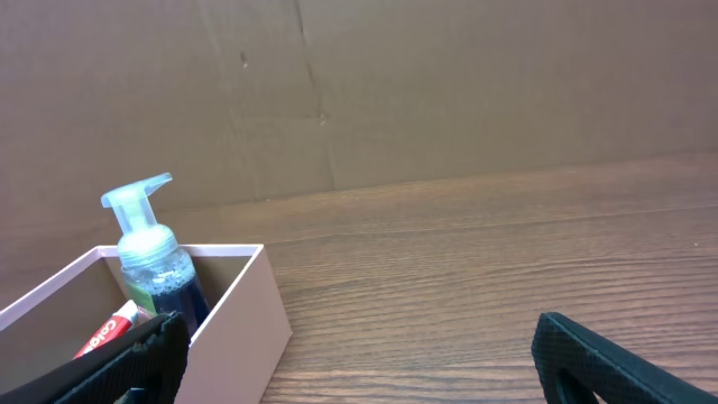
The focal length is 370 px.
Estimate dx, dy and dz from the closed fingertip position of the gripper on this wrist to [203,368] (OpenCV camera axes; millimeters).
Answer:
(-95, 71, 132)

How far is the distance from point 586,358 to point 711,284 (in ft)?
1.24

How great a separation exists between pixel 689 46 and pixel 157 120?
81.3cm

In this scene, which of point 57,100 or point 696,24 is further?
point 57,100

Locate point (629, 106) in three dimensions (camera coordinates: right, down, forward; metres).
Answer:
(0.417, -0.144, 0.548)

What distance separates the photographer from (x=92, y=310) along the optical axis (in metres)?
0.34

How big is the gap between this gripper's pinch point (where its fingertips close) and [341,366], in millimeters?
240

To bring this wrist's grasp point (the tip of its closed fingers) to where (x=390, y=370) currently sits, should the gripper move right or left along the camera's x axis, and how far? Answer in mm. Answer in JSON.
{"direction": "right", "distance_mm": 29}

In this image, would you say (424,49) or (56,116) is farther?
(56,116)

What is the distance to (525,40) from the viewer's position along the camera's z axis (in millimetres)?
519

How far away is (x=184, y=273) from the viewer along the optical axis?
28.8 centimetres

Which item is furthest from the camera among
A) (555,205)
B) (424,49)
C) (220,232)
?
(220,232)

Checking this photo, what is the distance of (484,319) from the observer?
33.1 cm

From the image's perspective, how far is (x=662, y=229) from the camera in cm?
40.7

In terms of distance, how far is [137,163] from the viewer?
25.53 inches

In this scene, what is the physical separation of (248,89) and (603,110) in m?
0.55

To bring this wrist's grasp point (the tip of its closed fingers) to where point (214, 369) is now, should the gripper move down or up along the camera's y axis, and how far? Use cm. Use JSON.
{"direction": "down", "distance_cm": 7.6}

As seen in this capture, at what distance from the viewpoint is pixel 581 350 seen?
7.5 centimetres

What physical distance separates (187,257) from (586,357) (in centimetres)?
29.4

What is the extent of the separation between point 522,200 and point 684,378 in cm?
28.9

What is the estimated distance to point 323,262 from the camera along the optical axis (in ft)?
1.49

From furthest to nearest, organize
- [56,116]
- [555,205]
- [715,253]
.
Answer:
[56,116]
[555,205]
[715,253]

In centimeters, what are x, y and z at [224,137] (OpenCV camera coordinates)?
(-22.2, -10.7, 61.6)

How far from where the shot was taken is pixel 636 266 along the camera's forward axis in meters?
0.36

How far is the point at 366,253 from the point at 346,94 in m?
0.26

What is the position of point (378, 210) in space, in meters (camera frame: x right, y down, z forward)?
(0.035, 0.015, 0.555)
